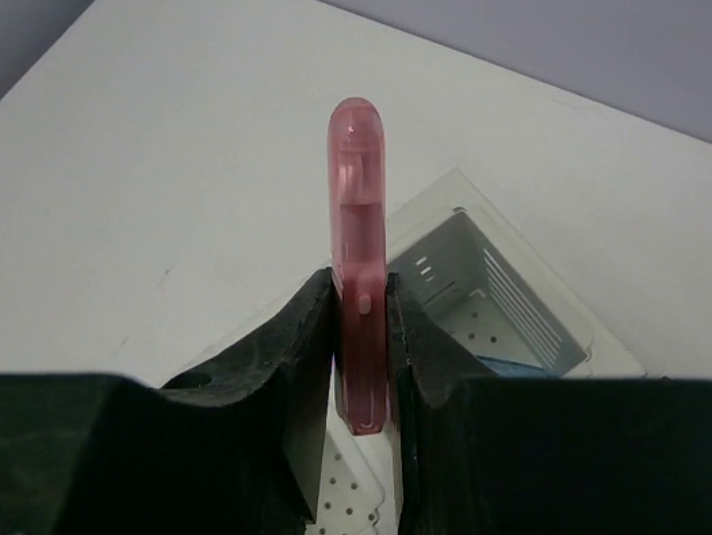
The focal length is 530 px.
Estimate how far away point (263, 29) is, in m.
0.476
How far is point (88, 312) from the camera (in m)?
0.393
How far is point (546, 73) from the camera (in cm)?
37.7
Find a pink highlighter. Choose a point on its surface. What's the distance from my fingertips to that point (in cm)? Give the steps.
Where the fingertips would meet: pixel (360, 285), depth ≈ 14.9 cm
Pink highlighter: pixel (356, 133), depth ≈ 11.8 cm
Ahead = object depth − fingertip depth = 11.8 − 14.9 = -3.1 cm
Right of the fingertips ≈ 0.0 cm
Down from the fingertips ≈ -3.8 cm
Distance = √(ahead² + right² + down²) = √((-3.1)² + 0.0² + (-3.8)²) = 4.9 cm
